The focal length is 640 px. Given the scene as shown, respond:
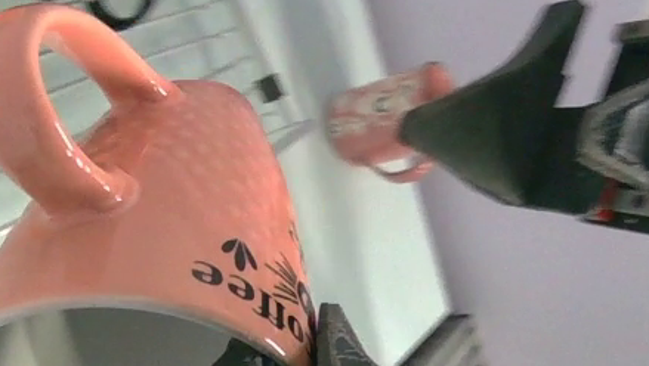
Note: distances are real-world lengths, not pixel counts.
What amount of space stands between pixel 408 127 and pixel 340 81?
479mm

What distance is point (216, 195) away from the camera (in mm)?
121

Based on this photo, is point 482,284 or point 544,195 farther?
point 482,284

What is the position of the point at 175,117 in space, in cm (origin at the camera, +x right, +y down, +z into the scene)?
(-3.3, -1.4, 14.0)

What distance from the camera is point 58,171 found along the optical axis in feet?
0.335

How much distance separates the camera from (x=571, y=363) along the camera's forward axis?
2.731ft

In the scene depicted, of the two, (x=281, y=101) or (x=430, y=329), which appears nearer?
(x=281, y=101)

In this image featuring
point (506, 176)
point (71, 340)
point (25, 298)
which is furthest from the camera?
point (506, 176)

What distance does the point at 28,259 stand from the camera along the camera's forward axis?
104 millimetres

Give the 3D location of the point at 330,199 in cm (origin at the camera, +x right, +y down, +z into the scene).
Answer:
(0.5, 1.9, 66.2)

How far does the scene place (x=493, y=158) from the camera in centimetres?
28.3

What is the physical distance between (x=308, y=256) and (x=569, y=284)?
395mm

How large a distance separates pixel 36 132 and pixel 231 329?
0.043 meters

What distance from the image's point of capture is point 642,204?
253 mm

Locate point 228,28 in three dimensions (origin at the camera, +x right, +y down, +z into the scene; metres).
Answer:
(-0.087, -0.137, 0.581)

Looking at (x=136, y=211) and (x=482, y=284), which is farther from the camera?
(x=482, y=284)

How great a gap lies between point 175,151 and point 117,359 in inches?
2.12

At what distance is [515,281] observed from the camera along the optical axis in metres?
0.849

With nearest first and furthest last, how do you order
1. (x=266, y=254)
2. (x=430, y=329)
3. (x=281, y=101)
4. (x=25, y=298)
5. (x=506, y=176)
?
(x=25, y=298), (x=266, y=254), (x=506, y=176), (x=281, y=101), (x=430, y=329)

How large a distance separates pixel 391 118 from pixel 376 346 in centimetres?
24.3

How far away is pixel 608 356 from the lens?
807mm

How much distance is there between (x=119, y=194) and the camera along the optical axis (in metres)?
0.111

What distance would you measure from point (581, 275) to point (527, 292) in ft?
0.246
